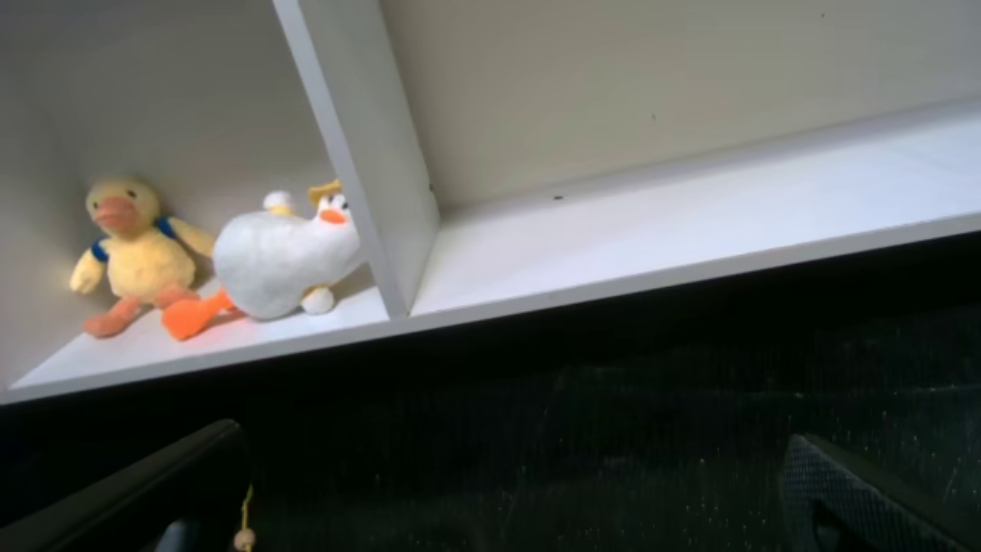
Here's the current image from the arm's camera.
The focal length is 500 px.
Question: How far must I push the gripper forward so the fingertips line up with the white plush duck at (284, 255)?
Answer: 22.6 centimeters

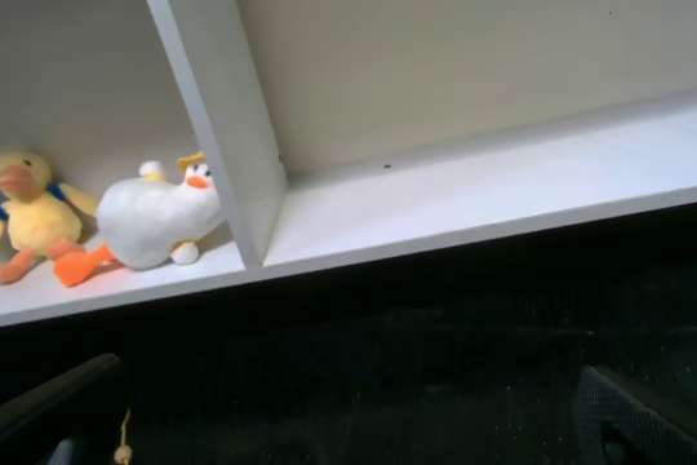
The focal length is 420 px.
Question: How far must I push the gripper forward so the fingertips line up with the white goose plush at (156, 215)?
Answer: 22.6 centimeters

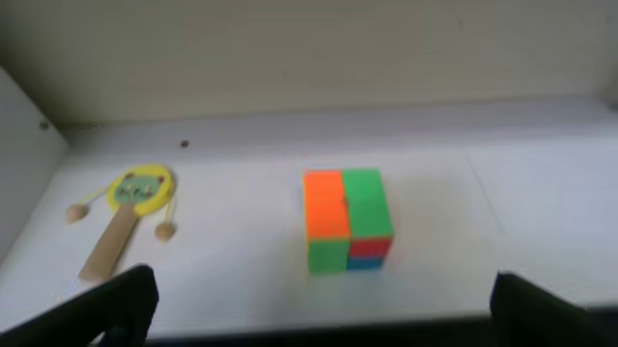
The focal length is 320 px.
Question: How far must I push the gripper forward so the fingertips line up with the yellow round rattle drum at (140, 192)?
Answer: 14.8 centimeters

